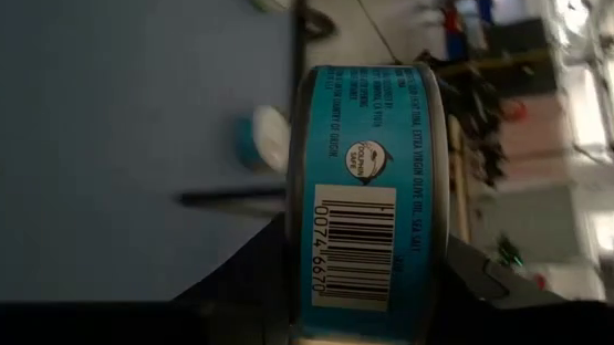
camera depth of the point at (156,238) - 1.1 ft
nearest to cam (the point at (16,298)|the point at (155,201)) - the point at (16,298)
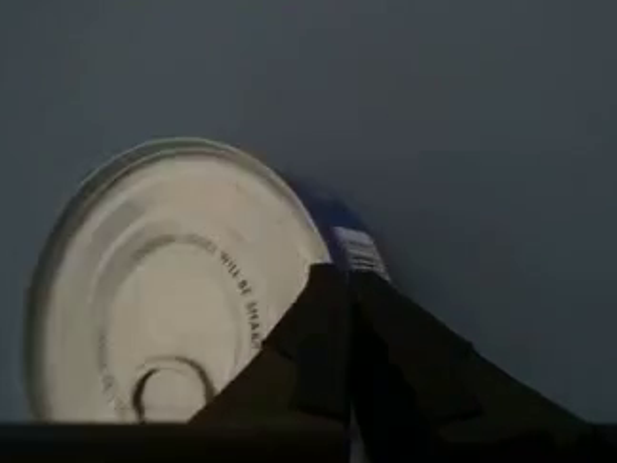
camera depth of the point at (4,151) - 0.6 ft
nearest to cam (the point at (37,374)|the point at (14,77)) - the point at (37,374)
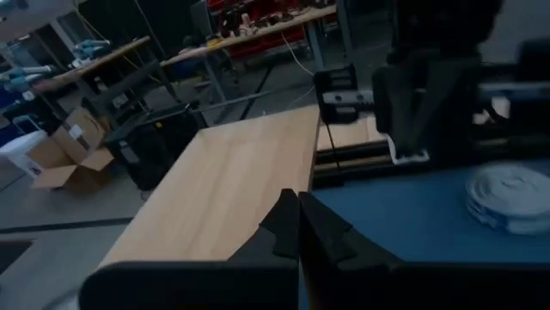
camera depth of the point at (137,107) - 10.7 ft
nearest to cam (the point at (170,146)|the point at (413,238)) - the point at (413,238)
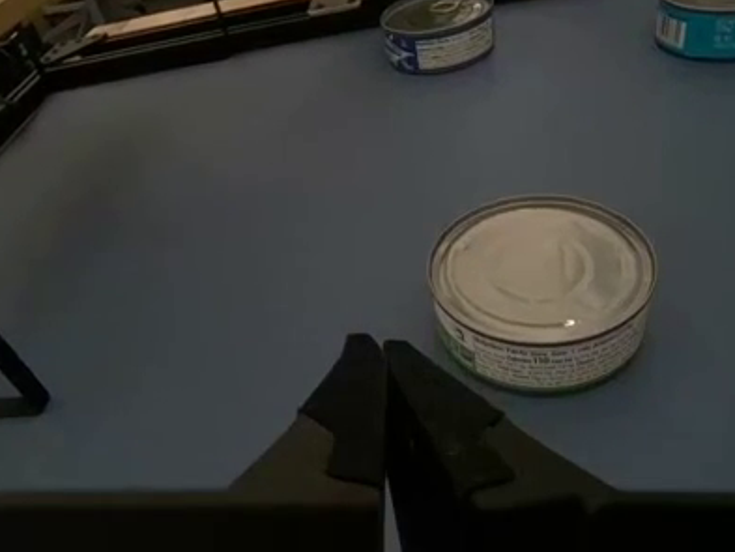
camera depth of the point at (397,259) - 1.0 ft
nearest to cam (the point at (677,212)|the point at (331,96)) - the point at (677,212)
